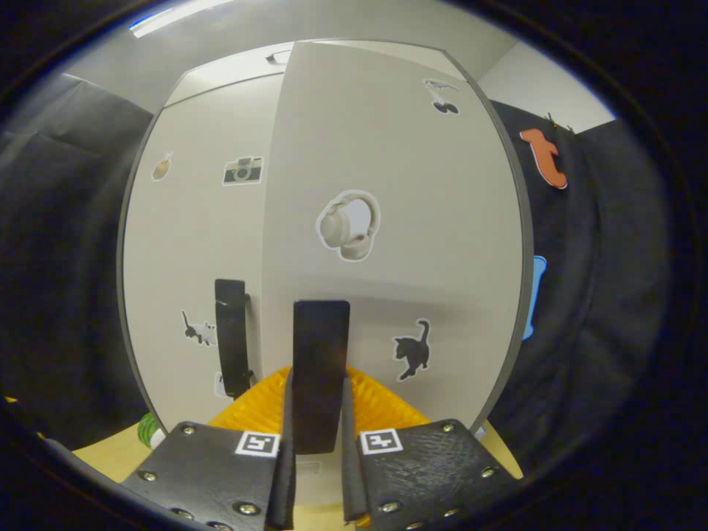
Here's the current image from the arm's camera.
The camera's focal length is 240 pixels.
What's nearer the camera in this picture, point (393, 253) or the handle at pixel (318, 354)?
the handle at pixel (318, 354)
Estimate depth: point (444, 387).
191 millimetres
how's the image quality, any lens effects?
Strong fisheye distortion, dark vignetted corners, slightly soft.
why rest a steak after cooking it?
Resting lets the juices settle back through the meat, so less runs out when you cut it.
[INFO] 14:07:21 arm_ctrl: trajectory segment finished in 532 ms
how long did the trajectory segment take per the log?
532 ms
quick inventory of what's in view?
A pale cabinet with two black handles and several stickers, black curtains, a red-orange letter t, a blue shape, and the gripper.
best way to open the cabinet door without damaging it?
Grip the black handle firmly and pull smoothly, letting the wrist follow the door's swing.
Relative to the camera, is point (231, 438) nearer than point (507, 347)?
yes
